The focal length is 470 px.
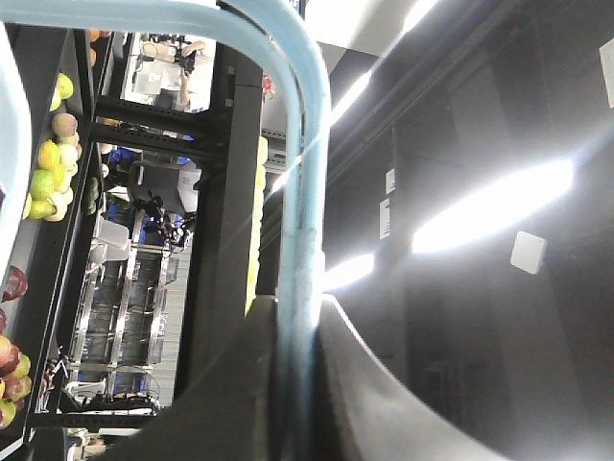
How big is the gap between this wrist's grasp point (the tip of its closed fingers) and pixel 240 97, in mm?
1635

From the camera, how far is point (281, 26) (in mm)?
115

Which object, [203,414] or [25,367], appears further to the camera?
[25,367]

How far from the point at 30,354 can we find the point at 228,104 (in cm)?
102.7

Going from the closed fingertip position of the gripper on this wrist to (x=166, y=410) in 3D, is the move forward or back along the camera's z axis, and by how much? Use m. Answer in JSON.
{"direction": "back", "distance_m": 0.051}

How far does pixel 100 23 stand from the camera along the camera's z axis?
12.9 cm

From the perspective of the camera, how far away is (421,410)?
7.2cm

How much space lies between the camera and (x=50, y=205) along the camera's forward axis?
1.298 metres

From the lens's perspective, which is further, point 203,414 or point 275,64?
point 275,64

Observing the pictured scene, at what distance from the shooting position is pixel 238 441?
0.061 metres

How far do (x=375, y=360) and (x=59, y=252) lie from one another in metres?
1.740

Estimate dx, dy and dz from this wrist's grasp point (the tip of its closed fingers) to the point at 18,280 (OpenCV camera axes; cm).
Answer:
(-64.0, 13.5, 98.3)

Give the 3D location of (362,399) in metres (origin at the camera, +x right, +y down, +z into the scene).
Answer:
(0.010, 0.030, 0.075)

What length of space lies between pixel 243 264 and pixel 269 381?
1.413 metres

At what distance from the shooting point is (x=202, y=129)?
203.5cm

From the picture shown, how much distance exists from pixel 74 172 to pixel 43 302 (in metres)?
0.437

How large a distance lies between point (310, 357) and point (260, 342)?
17mm

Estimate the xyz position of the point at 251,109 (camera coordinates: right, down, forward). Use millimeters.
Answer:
(-155, -355, 1671)

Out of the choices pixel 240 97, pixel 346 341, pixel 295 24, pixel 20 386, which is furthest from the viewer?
pixel 240 97

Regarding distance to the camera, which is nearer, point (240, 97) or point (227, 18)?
point (227, 18)

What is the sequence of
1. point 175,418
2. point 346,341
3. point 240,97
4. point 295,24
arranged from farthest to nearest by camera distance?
point 240,97, point 295,24, point 346,341, point 175,418

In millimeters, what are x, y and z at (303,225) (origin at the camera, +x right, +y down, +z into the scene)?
(2, 4, 114)

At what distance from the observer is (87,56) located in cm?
151.0

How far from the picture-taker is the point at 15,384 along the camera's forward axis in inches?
49.89

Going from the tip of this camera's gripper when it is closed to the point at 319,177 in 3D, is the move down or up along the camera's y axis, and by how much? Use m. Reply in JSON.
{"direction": "up", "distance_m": 0.038}

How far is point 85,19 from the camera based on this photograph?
0.130m
